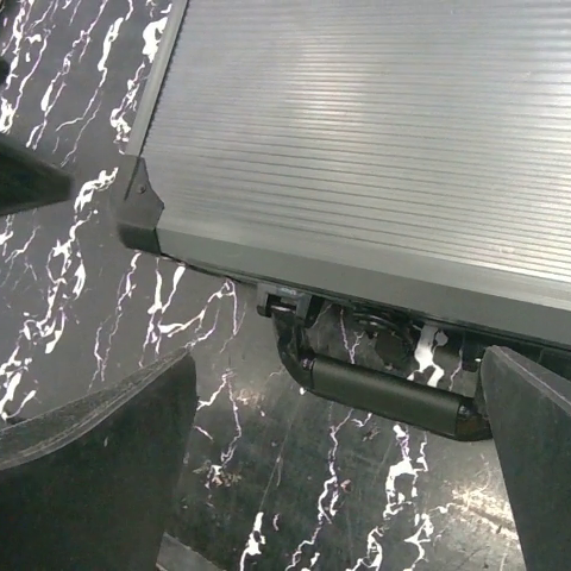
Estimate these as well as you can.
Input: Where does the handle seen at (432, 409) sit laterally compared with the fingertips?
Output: right by 4.8 centimetres
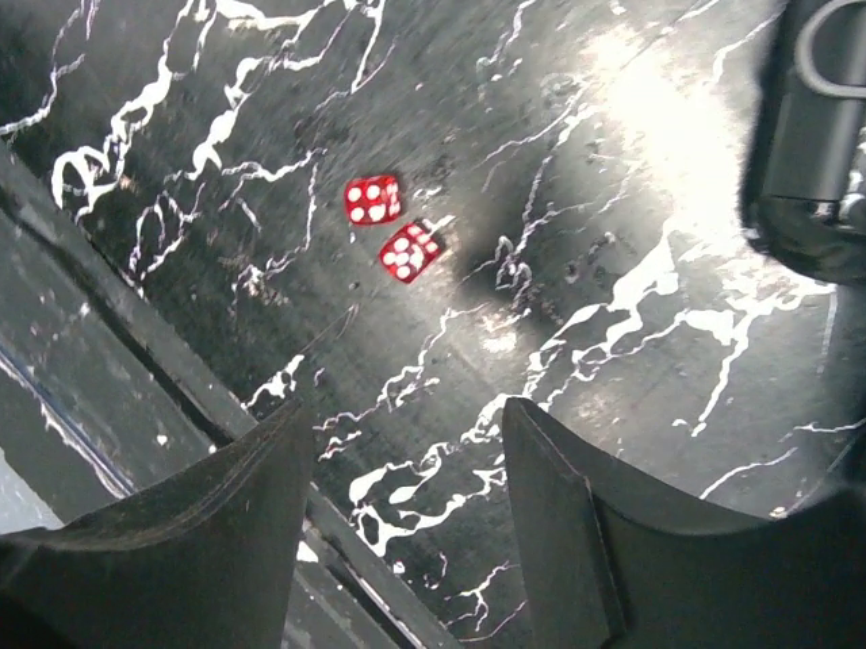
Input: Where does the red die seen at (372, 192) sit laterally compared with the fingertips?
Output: left by 1.3 centimetres
